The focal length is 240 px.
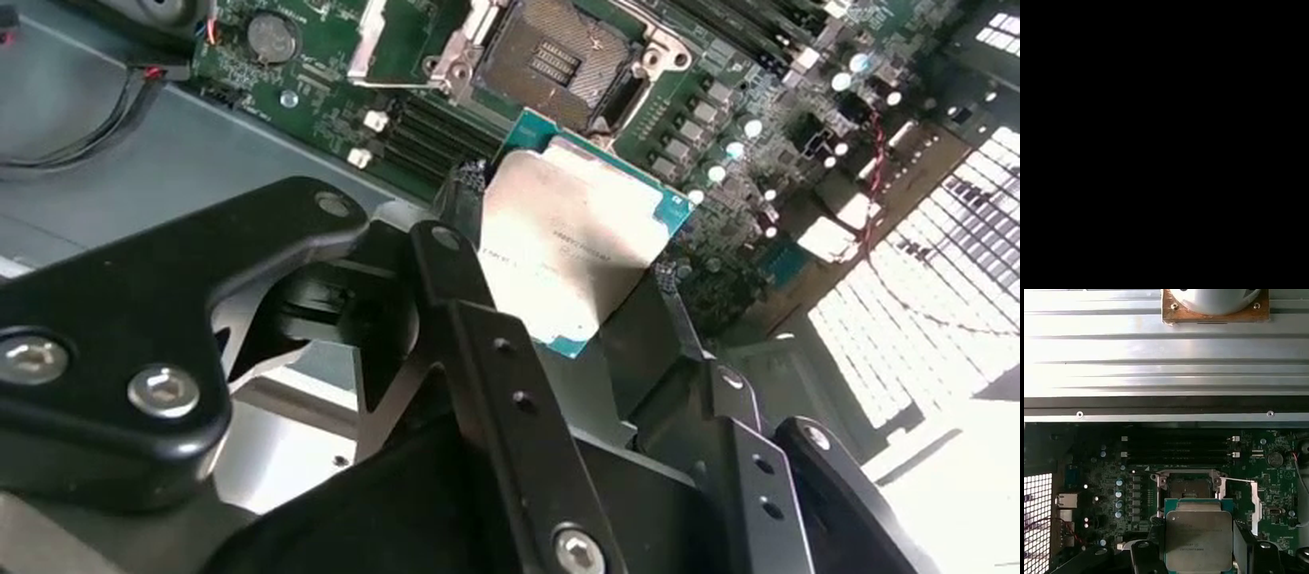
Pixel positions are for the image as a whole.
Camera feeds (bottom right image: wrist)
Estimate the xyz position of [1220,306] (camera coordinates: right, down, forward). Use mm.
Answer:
(76, -175, 325)

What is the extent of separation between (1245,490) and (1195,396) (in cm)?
18.8

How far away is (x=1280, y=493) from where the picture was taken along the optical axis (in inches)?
11.69

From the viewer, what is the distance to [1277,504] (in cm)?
29.6

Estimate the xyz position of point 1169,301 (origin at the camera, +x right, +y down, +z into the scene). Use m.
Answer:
(0.004, -0.193, 0.350)

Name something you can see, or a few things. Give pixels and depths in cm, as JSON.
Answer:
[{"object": "cpu", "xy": [1199, 539], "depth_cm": 14.7}]

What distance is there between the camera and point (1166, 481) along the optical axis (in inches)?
12.07

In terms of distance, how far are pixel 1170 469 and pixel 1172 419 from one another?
155 millimetres

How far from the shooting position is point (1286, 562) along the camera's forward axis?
102 millimetres

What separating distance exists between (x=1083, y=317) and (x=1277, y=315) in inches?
11.68

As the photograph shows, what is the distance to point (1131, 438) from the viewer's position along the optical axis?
0.320 m

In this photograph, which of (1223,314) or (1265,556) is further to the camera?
(1223,314)

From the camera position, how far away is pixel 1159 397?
170mm

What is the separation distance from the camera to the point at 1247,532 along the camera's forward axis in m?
0.125

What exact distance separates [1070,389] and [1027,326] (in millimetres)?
122

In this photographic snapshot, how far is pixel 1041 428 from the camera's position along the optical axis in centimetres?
21.7

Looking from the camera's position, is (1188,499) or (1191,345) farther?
(1191,345)
